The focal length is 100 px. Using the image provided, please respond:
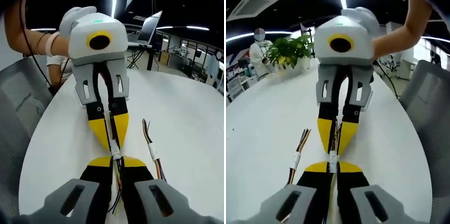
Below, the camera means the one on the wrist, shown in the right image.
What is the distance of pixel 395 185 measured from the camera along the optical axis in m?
0.099

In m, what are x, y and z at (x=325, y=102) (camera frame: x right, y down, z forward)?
(-0.017, -0.013, 0.130)

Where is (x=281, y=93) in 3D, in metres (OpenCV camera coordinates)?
(-0.263, -0.091, 0.399)

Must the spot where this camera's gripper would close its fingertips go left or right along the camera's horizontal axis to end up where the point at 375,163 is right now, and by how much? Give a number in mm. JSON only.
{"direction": "right", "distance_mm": 68}

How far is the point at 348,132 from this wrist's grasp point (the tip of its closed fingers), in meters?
0.035

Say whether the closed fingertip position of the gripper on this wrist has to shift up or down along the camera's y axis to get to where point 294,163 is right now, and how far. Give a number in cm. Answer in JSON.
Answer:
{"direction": "down", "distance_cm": 3.2}

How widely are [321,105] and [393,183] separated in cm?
16.2

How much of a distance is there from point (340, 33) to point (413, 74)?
29.6 cm

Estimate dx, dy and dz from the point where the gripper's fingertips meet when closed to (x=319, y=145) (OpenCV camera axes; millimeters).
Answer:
(-27, 8, 52)

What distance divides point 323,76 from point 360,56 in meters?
0.059

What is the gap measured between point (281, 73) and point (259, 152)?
0.566 m

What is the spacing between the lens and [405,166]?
0.120m

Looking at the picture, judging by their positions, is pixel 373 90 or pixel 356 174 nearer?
pixel 356 174

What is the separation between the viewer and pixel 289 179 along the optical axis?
0.380 ft

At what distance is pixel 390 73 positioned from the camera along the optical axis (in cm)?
310.2

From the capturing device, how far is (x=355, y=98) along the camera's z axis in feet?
0.414

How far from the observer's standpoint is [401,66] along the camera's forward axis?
280.9 centimetres

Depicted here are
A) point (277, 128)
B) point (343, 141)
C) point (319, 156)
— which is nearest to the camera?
point (343, 141)

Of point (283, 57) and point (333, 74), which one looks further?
point (283, 57)

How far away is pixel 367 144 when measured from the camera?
170 millimetres

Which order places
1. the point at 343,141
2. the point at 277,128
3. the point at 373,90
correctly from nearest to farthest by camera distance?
1. the point at 343,141
2. the point at 277,128
3. the point at 373,90

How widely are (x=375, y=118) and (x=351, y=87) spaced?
0.420 feet

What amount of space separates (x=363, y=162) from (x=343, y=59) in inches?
6.12

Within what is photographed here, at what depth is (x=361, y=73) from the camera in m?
0.127

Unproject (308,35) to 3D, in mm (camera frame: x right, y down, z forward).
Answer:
(-194, -531, 506)

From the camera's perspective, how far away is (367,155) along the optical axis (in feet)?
0.496

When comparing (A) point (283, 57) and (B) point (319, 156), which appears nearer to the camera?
(B) point (319, 156)
